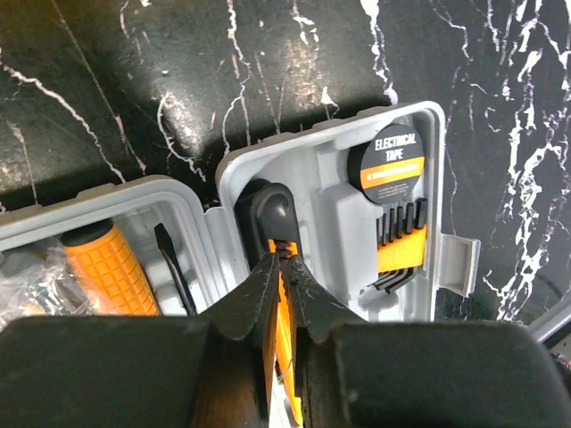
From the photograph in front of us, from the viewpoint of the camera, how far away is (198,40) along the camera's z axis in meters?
0.136

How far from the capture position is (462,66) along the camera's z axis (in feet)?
0.654

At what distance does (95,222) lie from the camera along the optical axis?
0.128 meters

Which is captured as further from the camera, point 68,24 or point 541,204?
point 541,204

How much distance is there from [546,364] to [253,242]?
0.130 meters

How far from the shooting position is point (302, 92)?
0.163m

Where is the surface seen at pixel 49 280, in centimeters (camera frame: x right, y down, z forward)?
(-8.4, 2.2, 12.2)

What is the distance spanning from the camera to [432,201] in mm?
200

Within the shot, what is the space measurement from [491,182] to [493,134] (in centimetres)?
3.7

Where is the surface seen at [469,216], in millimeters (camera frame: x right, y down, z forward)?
(135, -1, 255)

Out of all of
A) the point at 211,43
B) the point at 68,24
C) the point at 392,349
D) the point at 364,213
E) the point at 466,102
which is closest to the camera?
the point at 392,349

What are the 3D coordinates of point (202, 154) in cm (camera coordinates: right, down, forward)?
(-3.7, -2.8, 15.3)

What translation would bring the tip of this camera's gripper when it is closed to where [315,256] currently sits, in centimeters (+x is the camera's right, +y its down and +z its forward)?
(1.8, 0.2, 4.5)

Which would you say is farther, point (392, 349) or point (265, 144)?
point (265, 144)

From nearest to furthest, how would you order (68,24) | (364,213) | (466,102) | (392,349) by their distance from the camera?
(392,349) < (68,24) < (364,213) < (466,102)

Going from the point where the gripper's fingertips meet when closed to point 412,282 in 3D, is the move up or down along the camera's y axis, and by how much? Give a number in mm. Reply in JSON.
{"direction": "down", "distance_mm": 24}

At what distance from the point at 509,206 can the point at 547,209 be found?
5.8 cm

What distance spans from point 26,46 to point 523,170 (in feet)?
1.008

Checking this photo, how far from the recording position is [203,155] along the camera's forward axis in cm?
15.4

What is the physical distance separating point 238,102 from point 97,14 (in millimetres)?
59

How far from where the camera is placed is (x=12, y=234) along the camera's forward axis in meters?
0.112

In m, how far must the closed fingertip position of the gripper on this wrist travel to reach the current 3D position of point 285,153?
0.051

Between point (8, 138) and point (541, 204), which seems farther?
point (541, 204)

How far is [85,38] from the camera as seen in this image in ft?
0.395

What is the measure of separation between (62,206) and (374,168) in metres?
0.135

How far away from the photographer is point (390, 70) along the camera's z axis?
0.589 feet

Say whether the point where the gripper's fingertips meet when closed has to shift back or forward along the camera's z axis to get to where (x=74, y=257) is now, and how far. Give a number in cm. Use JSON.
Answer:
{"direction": "back", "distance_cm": 2.6}
